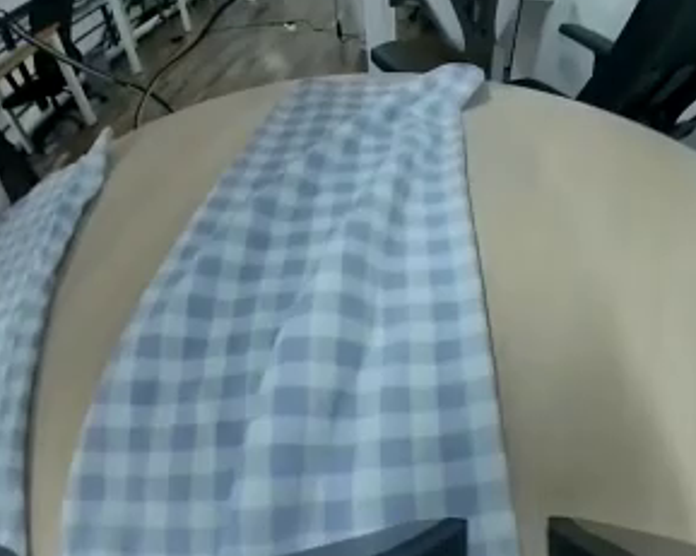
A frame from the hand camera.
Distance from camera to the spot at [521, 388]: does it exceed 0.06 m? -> yep
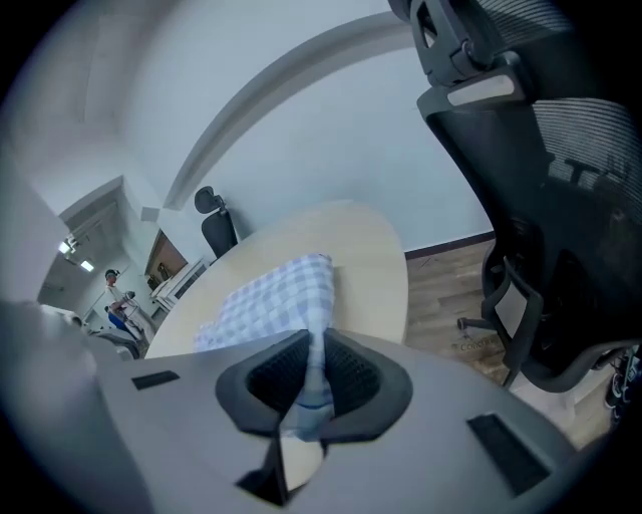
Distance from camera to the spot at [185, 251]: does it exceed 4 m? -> nope
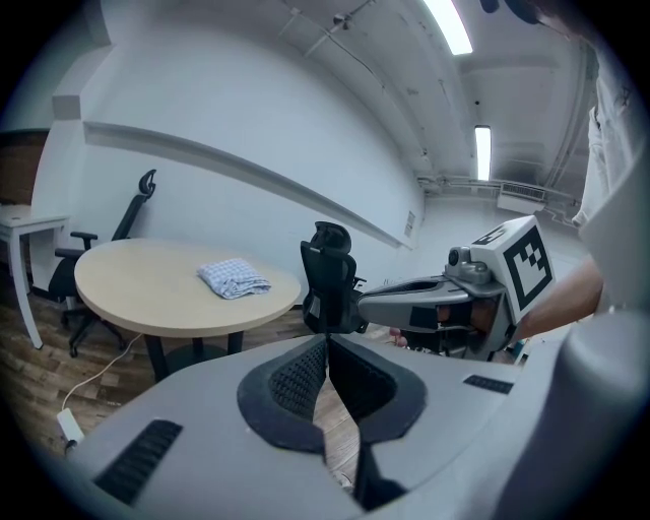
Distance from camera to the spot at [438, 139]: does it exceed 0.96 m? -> yep
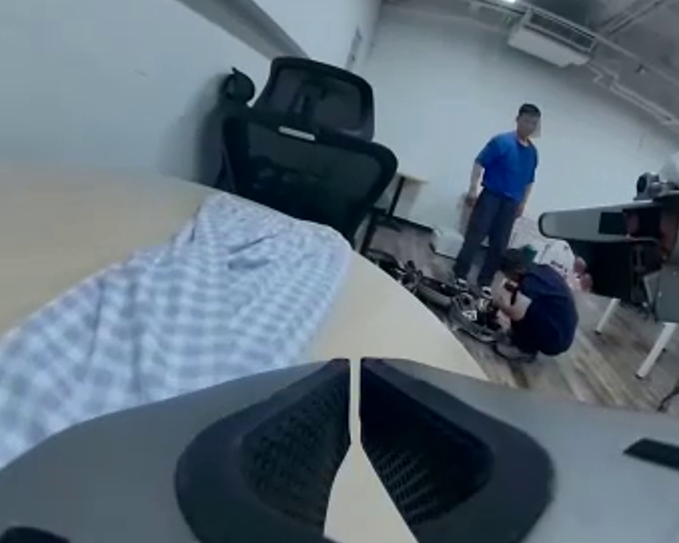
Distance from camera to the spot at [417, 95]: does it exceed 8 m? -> nope
